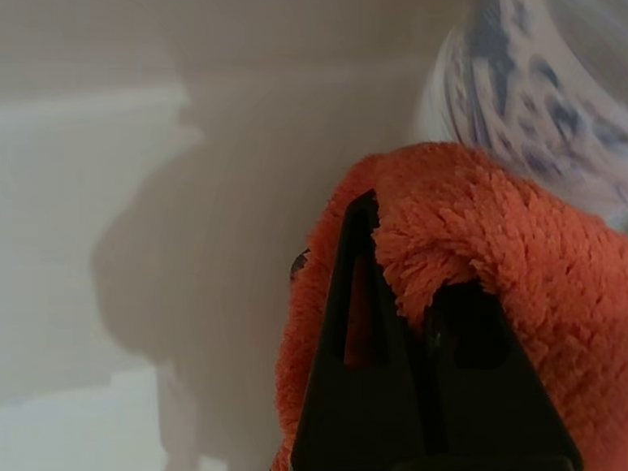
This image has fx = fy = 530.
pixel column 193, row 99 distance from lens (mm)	182
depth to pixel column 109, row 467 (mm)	158
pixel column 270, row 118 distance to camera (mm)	182
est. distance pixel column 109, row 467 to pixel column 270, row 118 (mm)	120
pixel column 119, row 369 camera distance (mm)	164
